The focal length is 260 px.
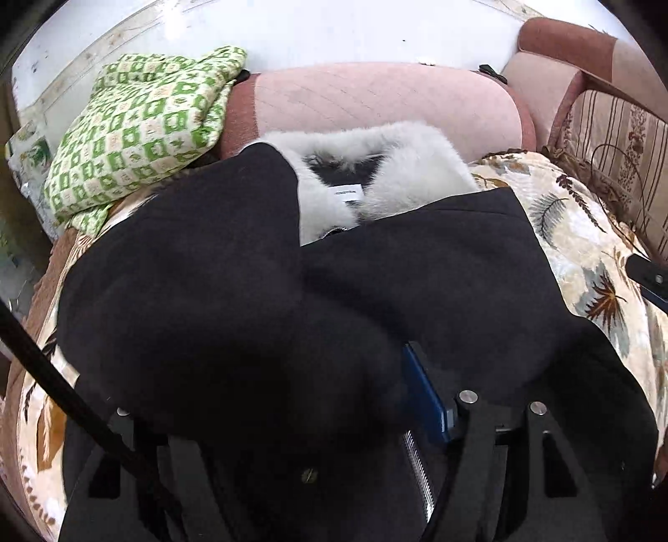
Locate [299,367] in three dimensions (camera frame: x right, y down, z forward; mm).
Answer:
(-21, 54, 151)

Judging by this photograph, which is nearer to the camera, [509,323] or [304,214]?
[509,323]

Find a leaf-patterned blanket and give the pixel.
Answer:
(593, 250)

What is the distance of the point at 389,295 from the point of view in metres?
0.183

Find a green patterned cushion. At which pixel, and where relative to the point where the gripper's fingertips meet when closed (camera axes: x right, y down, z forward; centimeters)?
(138, 125), offset (-32.1, -28.9, 14.5)

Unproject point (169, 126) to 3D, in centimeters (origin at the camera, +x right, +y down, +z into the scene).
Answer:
(-25.5, -23.9, 28.9)

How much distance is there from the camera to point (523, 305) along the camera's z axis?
0.171 metres

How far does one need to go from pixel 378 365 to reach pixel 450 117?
52.3 centimetres

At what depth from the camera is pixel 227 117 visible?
39.9cm

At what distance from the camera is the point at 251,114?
0.397 m

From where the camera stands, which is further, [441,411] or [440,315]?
[440,315]

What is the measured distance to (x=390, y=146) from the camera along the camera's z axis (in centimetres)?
30.4

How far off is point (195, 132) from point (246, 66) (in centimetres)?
39.1

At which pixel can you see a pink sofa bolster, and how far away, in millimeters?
(376,100), 402 millimeters

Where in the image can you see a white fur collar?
(376, 167)

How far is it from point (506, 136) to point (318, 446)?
27.22 inches

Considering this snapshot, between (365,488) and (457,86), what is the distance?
68.2 cm

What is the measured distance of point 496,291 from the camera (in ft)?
0.586

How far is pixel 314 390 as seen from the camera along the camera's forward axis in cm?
14.6

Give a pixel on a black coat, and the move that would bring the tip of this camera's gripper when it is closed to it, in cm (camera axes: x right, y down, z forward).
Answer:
[418,267], offset (6.7, -4.4, 6.3)

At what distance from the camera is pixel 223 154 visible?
1.437 ft

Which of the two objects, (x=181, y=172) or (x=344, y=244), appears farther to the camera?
(x=181, y=172)
